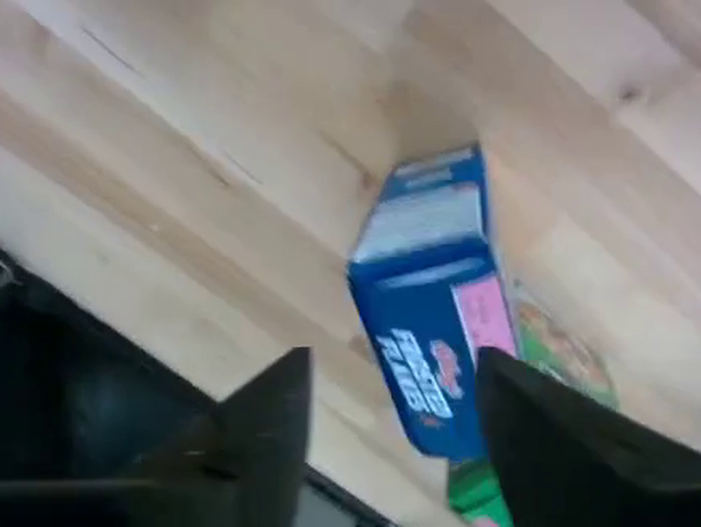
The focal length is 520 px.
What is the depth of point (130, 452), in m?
0.383
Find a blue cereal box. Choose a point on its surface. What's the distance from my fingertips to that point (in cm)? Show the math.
Where the fingertips would meet: at (406, 375), depth ≈ 10.9 cm
Blue cereal box: at (425, 273), depth ≈ 13.9 cm
Ahead = object depth - fingertip depth = 13.9 - 10.9 = 3.0 cm
Right of the fingertips ≈ 0.8 cm
Down from the fingertips ≈ -2.2 cm
Distance = √(ahead² + right² + down²) = √(3.0² + 0.8² + (-2.2)²) = 3.8 cm
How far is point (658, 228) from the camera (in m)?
0.239
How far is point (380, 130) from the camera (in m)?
0.245
